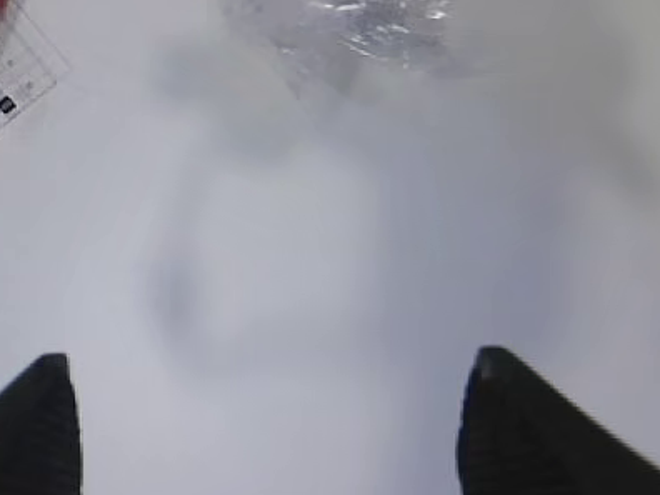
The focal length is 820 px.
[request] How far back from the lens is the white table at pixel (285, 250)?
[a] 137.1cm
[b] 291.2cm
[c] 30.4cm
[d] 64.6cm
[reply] [c] 30.4cm
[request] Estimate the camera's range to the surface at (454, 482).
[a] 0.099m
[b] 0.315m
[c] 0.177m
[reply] [b] 0.315m
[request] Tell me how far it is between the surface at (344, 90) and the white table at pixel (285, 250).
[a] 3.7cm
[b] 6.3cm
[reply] [b] 6.3cm
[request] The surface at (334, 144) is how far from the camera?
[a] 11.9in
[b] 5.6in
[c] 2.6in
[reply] [a] 11.9in
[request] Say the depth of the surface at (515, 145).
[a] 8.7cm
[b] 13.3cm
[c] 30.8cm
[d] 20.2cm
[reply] [c] 30.8cm
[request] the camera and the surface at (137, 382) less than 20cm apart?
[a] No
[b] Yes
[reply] [a] No
